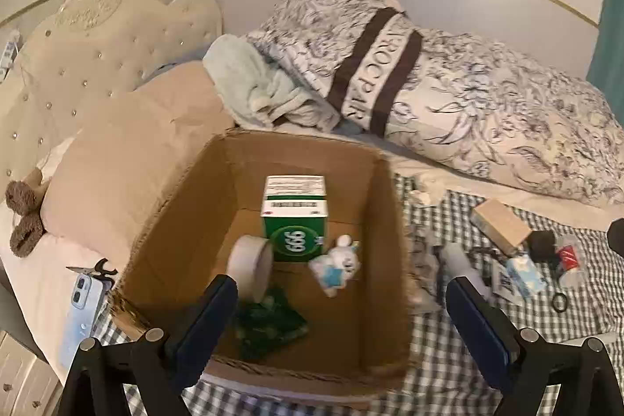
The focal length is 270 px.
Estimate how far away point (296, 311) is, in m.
0.31
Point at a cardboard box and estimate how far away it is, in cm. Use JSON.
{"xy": [293, 208], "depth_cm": 31.8}
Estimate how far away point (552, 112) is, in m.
0.54
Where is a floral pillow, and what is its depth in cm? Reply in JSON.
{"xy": [477, 107], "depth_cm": 48.8}
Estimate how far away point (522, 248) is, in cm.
41.3
